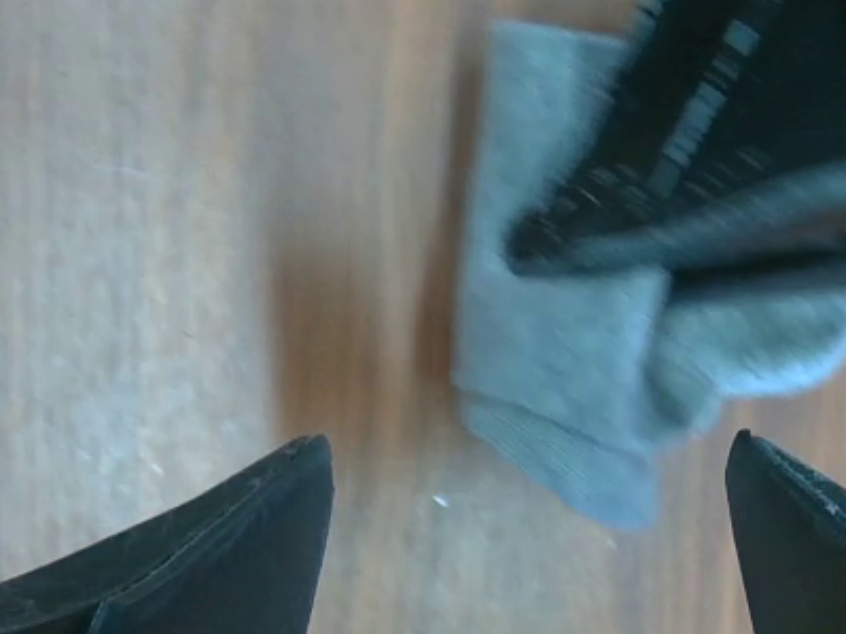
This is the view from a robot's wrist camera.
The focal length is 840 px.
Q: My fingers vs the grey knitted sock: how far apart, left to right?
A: Right by 0.010 metres.
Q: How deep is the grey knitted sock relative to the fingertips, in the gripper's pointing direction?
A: 0.013 metres.
